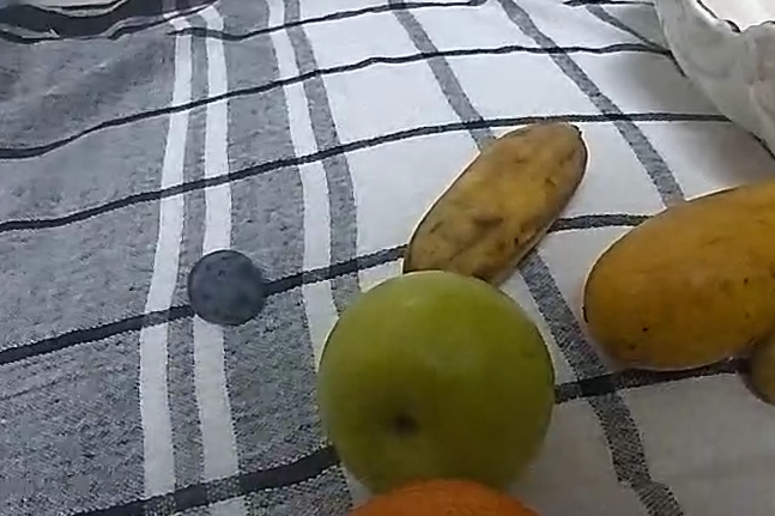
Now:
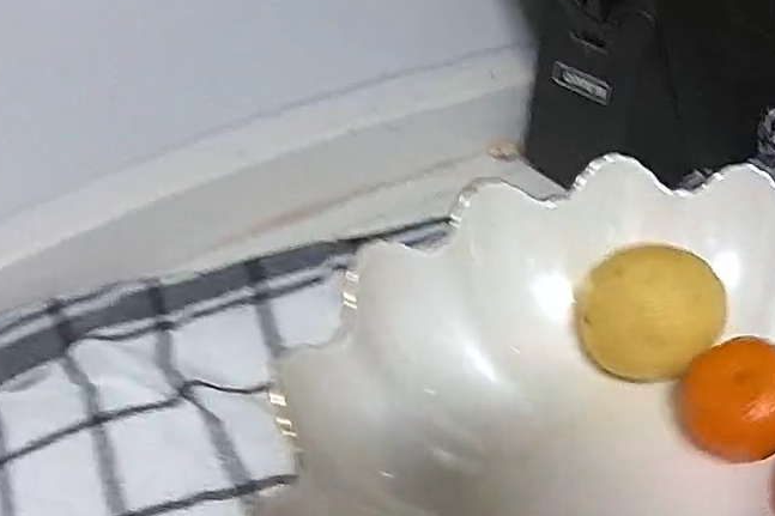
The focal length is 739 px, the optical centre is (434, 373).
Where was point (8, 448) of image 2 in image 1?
[303, 16]
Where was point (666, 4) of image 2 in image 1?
out of view
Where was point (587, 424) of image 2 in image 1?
out of view
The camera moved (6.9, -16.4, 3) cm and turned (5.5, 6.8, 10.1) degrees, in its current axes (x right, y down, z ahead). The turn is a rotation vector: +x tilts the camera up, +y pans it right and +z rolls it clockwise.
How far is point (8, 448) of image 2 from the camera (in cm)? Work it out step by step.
In image 1: (303, 16)
Lens distortion: too large to triangulate
Depth by eye ≈ 30.7 cm
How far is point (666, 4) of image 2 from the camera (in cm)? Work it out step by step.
In image 1: out of view, so can't triangulate
Depth by eye ≈ 32.2 cm
